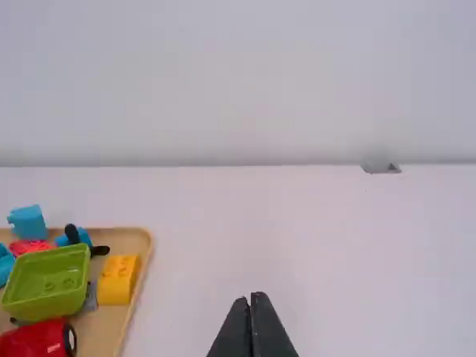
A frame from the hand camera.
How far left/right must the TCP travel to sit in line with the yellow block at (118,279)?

0.132 metres left

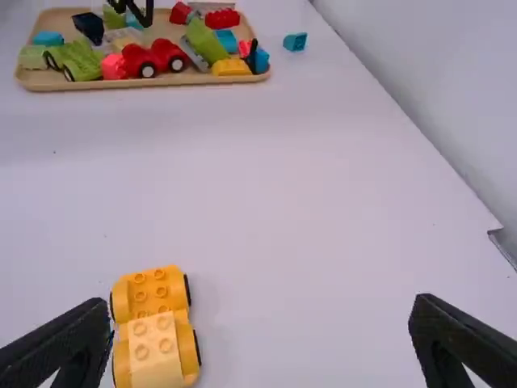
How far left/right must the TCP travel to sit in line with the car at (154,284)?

0.088 metres left

